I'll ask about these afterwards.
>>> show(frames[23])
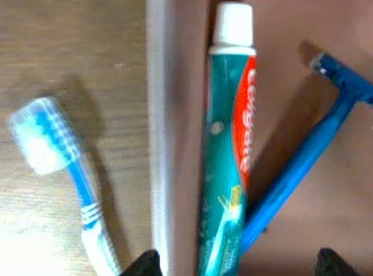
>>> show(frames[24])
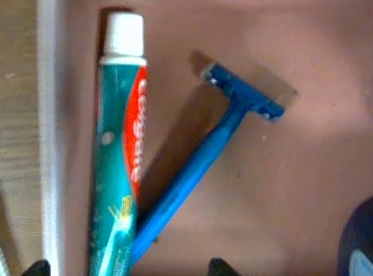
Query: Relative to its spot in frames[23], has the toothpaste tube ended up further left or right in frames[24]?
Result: left
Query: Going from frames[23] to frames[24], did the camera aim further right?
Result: yes
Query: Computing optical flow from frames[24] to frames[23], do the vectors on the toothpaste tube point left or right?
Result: right
